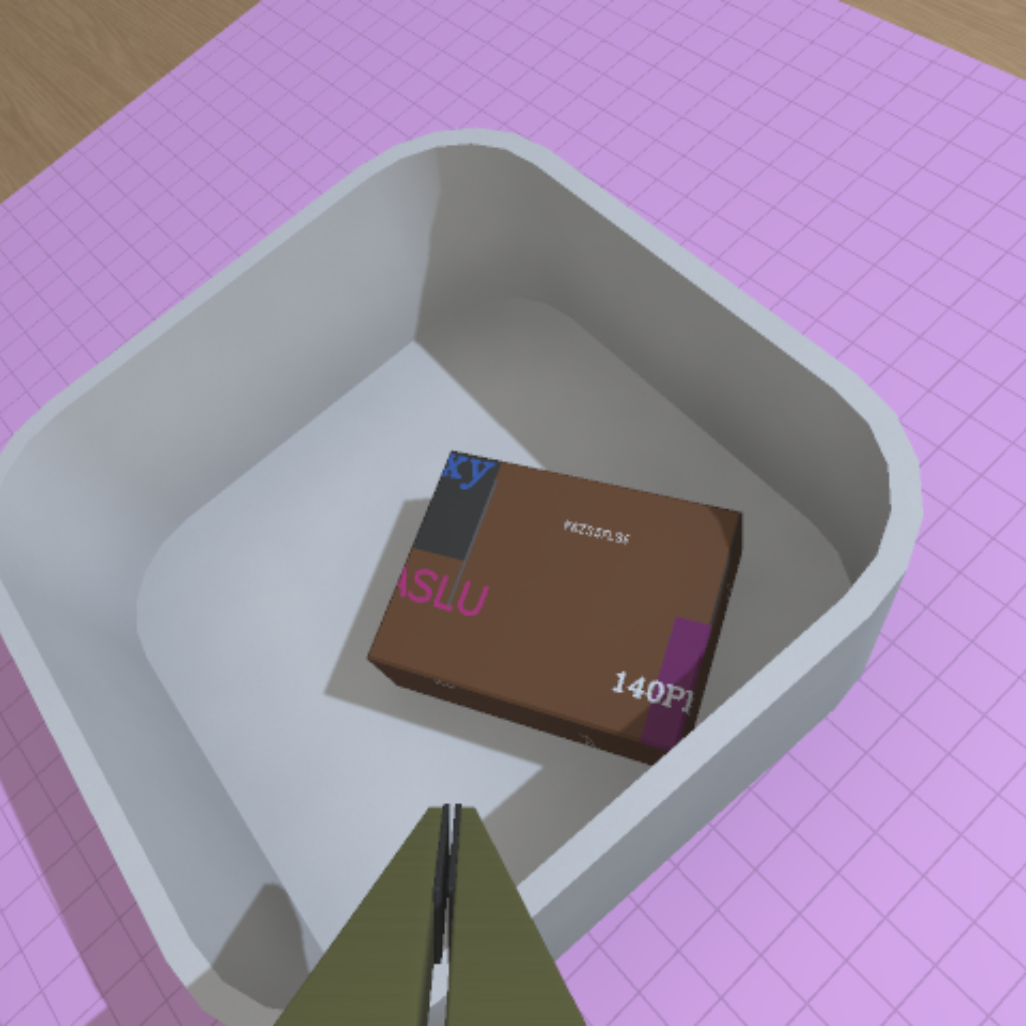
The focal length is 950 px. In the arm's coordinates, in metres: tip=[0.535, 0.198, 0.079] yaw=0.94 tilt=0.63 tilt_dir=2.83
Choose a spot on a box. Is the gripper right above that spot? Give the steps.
Box: at (563, 603)
Going straight down, the gripper lands at: (538, 880)
Gap right in the picture: about 0.012 m
Gap up in the picture: about 0.058 m
Picture right, in the arm's axes = (cos(yaw), sin(yaw)) = (cos(0.94), sin(0.94)) = (0.590, 0.808)
Picture up, in the arm's axes = (-sin(yaw), cos(yaw)) = (-0.808, 0.590)
Move = gap right * picture right + gap up * picture up = 0.012 * (0.590, 0.808) + 0.058 * (-0.808, 0.590) = (-0.040, 0.044) m
New position = tip + move = (0.535, 0.198) + (-0.040, 0.044) = (0.495, 0.242) m
Distance to move = sqrt((-0.040)^2 + 0.044^2) = 0.059 m
Lined up (within 0.02 m)? 0.059 >= 0.02, so no
